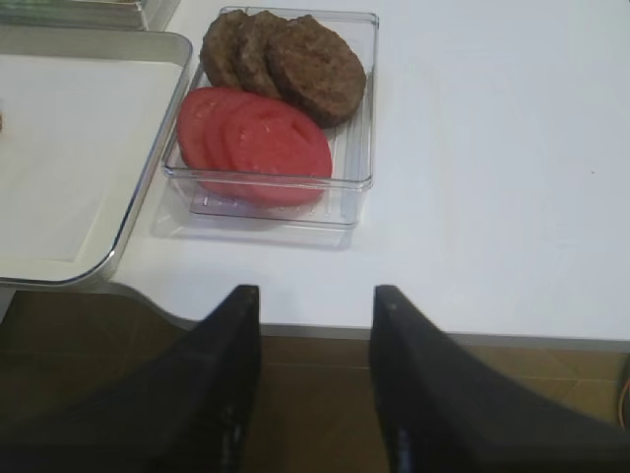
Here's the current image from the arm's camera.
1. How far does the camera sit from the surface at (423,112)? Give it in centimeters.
41.3 centimeters.
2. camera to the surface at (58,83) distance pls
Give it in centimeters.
41.7 centimeters.
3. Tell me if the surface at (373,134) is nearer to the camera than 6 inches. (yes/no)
No.
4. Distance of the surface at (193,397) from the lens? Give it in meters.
0.066 meters.
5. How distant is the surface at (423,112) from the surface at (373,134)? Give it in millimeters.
57 millimeters.
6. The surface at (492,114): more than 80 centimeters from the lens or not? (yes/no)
No.
